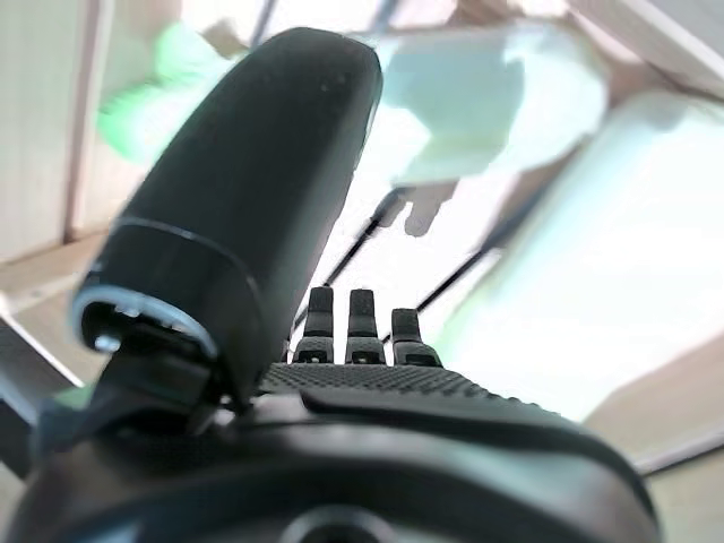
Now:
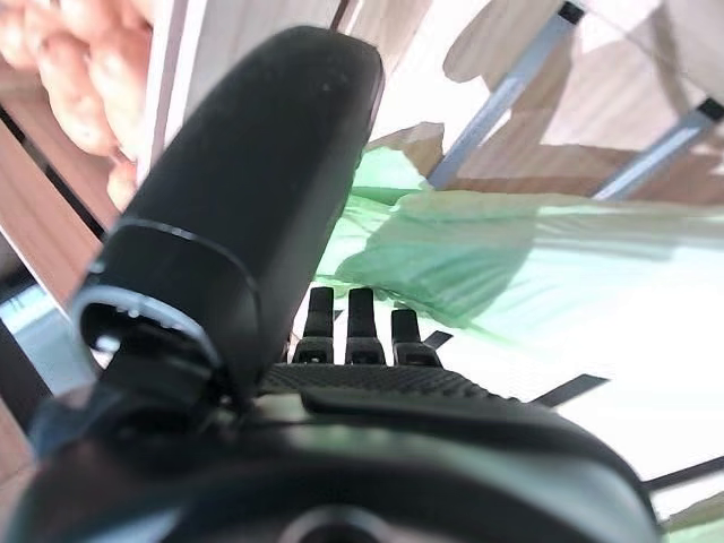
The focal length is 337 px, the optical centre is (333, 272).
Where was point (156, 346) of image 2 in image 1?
on the gripper
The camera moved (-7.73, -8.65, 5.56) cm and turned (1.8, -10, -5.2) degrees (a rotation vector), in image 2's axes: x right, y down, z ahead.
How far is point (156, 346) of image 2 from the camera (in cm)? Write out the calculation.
In image 1: it moves with the camera, so can't triangulate
Estimated depth ~ 5.4 cm
